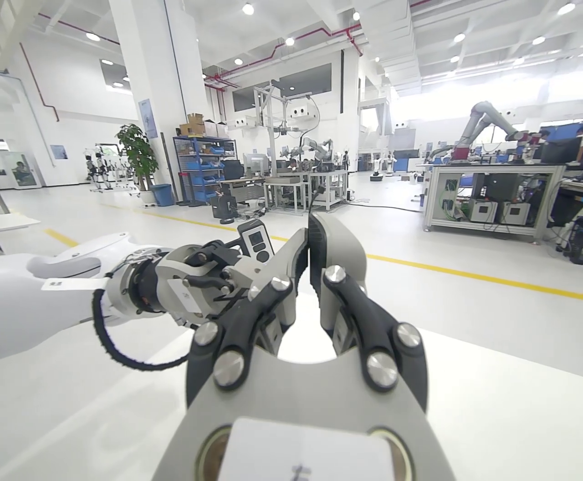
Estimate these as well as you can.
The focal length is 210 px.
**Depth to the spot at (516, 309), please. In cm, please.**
138 cm

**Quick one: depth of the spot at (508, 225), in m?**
2.43 m

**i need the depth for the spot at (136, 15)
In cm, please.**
306 cm

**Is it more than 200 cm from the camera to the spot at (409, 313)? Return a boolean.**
false

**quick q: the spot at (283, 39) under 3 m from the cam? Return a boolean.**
false

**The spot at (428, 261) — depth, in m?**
2.04 m

